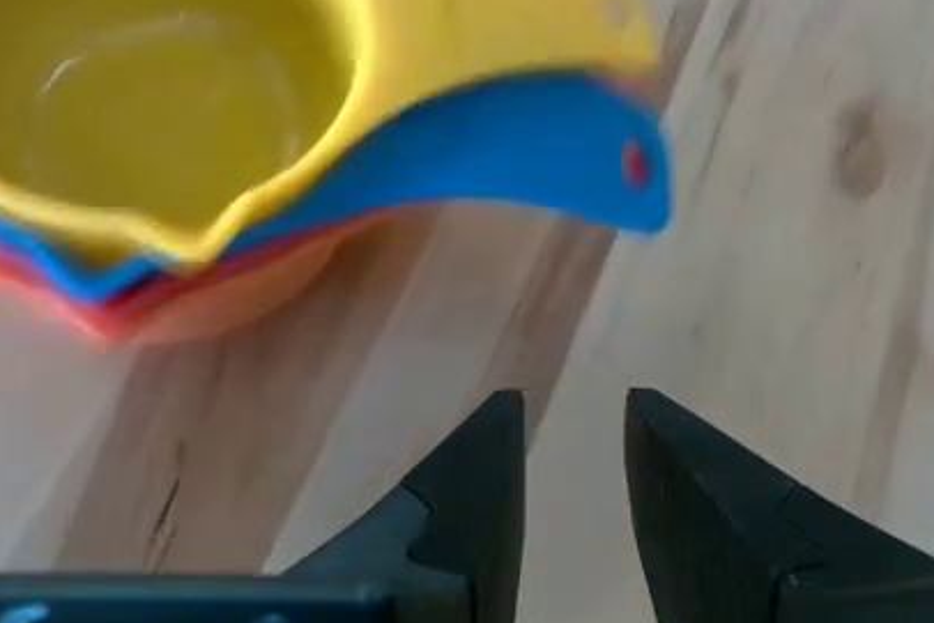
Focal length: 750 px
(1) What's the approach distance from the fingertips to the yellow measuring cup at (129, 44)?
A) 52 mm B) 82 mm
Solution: A)
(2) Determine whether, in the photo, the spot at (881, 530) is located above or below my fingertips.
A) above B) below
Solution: B)
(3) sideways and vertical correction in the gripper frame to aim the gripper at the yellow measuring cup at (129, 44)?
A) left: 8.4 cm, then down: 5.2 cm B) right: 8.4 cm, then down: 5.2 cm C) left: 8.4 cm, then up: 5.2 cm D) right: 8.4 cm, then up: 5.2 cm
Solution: C)
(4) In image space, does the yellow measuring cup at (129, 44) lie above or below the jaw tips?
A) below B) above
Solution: B)
